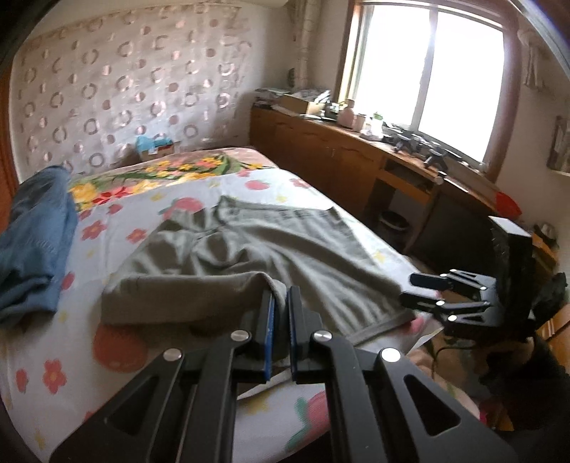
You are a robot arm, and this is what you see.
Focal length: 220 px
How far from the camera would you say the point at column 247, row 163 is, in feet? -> Maybe 4.2 ft.
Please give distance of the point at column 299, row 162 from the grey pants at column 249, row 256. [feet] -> roughly 5.3 ft
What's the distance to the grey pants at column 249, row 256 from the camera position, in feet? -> Estimated at 0.9 ft.
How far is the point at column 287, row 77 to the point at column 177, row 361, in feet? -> Roughly 8.7 ft.
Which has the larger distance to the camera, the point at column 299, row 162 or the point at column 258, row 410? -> The more distant is the point at column 299, row 162.
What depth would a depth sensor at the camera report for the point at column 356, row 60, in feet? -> Close to 4.7 ft.
